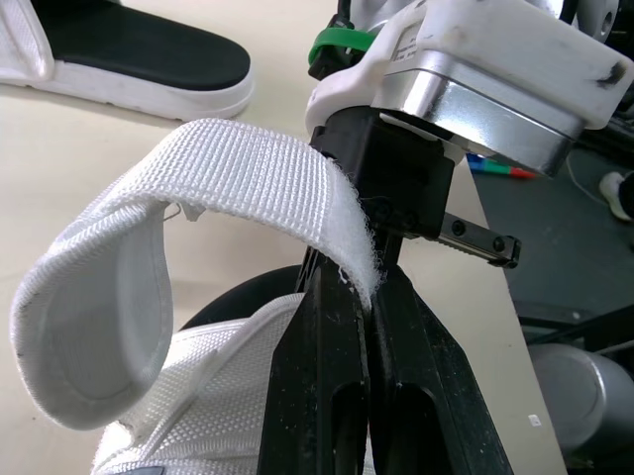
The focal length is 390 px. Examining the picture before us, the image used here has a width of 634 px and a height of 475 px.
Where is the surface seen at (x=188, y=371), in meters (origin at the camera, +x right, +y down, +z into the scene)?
(-0.036, 0.037, 0.109)

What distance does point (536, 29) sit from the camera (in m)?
0.070

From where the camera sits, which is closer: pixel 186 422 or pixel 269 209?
pixel 269 209

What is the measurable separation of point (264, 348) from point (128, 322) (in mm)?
35

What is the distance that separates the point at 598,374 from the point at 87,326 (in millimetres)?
366

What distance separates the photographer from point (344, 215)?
0.080m

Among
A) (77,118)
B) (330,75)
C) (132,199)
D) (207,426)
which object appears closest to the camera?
(132,199)

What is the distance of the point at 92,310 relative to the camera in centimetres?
8.3

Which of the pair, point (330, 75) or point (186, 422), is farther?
point (330, 75)

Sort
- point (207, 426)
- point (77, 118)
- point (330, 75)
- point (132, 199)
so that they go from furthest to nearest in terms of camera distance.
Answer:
point (77, 118) > point (330, 75) > point (207, 426) > point (132, 199)

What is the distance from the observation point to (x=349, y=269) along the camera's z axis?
7.5cm

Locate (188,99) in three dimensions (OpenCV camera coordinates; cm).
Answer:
(-8.2, -8.9, 24.7)

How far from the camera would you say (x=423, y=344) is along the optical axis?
2.54 inches

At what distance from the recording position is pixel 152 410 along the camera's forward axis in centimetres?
9.9

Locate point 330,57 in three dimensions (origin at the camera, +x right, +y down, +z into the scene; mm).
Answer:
(5, -68, 146)

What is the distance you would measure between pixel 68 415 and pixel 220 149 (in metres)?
0.067

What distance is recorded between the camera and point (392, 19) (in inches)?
4.04

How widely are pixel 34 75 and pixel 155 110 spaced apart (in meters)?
0.071

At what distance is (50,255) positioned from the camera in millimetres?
68

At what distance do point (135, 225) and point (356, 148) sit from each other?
2.85 inches

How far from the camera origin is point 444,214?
127 millimetres

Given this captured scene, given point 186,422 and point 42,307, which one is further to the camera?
point 186,422

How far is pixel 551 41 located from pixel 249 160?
6.1 centimetres
